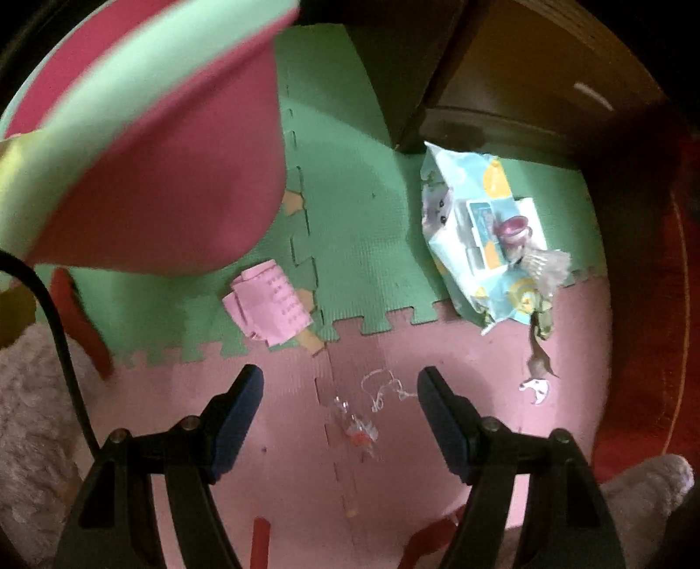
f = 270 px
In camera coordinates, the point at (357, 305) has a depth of 29.0 centimetres.
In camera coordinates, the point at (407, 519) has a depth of 28.3 centimetres.
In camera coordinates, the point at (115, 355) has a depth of 27.2 centimetres.
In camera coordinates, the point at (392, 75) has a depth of 23.0 centimetres.
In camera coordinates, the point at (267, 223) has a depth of 26.9 centimetres.
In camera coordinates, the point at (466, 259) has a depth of 27.3 centimetres.
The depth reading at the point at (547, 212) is 30.8 centimetres.
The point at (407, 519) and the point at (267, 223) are 43.7 centimetres apart.
